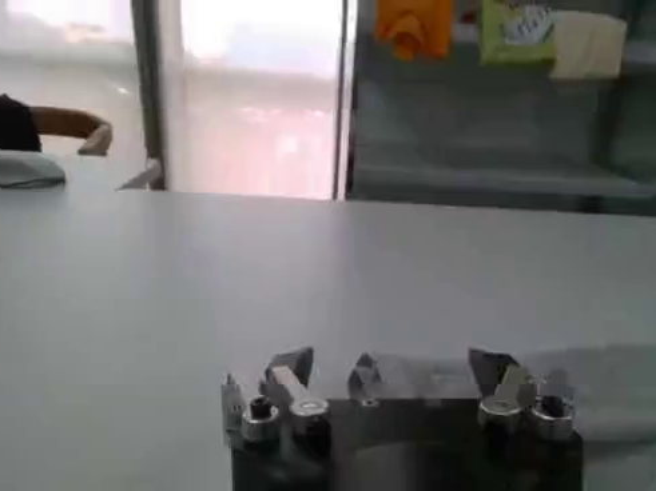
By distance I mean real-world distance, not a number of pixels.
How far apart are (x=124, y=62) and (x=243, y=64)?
0.431 m

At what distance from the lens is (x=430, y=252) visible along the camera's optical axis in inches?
19.07

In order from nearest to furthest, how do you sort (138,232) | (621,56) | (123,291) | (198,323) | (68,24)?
(198,323)
(123,291)
(138,232)
(621,56)
(68,24)

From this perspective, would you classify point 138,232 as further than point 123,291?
Yes

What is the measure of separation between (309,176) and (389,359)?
59.70 inches

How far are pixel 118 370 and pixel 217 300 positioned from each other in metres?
0.099

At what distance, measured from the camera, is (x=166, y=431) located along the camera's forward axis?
0.238 meters

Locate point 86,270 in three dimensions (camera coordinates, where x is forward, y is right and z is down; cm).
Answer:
(40.9, -21.4, 2.2)

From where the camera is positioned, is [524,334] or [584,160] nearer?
[524,334]

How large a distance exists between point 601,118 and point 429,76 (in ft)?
2.089

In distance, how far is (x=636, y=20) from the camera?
1339 millimetres

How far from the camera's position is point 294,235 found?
0.515 meters

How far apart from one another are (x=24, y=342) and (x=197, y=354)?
11.4 cm

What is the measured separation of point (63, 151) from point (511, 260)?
177.1 cm

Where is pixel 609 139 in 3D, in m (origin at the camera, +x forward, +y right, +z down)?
(1.445, 0.977, -0.369)

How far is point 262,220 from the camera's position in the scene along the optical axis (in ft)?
1.813

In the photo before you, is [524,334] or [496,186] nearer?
[524,334]

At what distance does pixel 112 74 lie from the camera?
5.524 feet

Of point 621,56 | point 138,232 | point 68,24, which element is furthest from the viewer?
point 68,24

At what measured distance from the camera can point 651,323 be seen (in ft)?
1.180

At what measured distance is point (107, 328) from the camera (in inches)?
12.76

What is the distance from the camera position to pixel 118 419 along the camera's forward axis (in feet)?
0.806

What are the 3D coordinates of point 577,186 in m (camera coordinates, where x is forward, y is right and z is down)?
(1.179, 0.702, -0.167)
